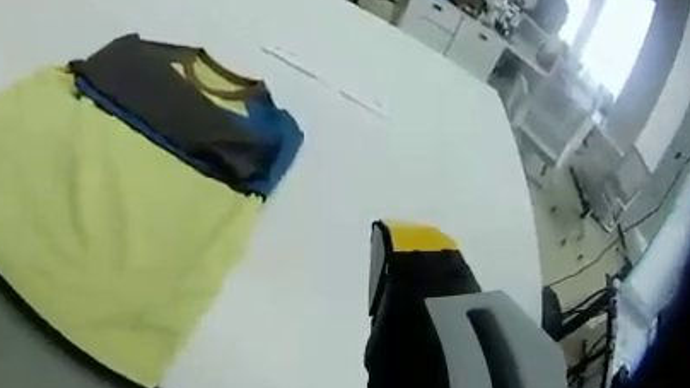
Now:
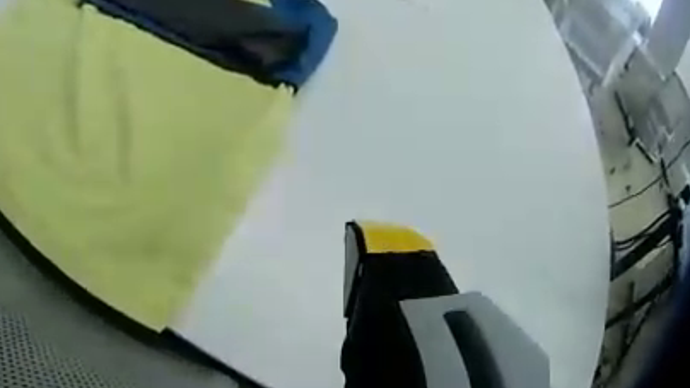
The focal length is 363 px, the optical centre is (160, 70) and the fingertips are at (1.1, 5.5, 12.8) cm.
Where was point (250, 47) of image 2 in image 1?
[227, 156]
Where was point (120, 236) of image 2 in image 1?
[113, 312]
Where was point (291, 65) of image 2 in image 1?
[261, 176]
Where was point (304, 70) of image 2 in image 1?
[272, 181]
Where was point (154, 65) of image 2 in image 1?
[144, 166]
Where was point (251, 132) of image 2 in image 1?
[224, 235]
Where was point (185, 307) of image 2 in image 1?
[170, 371]
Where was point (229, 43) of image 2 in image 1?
[209, 151]
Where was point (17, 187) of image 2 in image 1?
[22, 263]
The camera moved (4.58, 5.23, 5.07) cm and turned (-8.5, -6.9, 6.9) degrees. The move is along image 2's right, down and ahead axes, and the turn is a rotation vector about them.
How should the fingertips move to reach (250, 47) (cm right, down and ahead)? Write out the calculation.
Match in image 1: (227, 156)
Lens distortion: too large to triangulate
Depth ≈ 36.5 cm
Right of the camera ≈ 9.2 cm
Down from the camera ≈ -2.4 cm
Offset = (right, down, depth) − fingertips = (9.2, -2.4, 36.5) − (1.1, 5.5, 12.8) = (8.1, -7.9, 23.7) cm
Would the fingertips close on that exact spot? no
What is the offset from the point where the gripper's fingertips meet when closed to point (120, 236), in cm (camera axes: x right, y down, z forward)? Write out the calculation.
Match in image 1: (113, 312)
Lens distortion: noticeable, but triangulation still works here
Corrected for the turn = (113, 312) rotated by (8.5, 6.9, -6.9) degrees = (183, 241)
Disparity in x = 183 − 120 = 63 px
Pixels from centre = 183 − 160 = 23 px
Depth = (focal length × move right − pixels from centre × move ahead) / disparity = (363 × 4.58 − 23 × 5.07) / 63 = (1662.54 − 116.61) / 63 = 1545.93 / 63 = 24.5 cm
Right of the camera ≈ -2.9 cm
Down from the camera ≈ 12.2 cm
Offset = (right, down, depth) − fingertips = (-2.9, 12.2, 24.5) − (1.1, 5.5, 12.8) = (-4.0, 6.7, 11.7) cm
Would the fingertips close on that exact spot? no
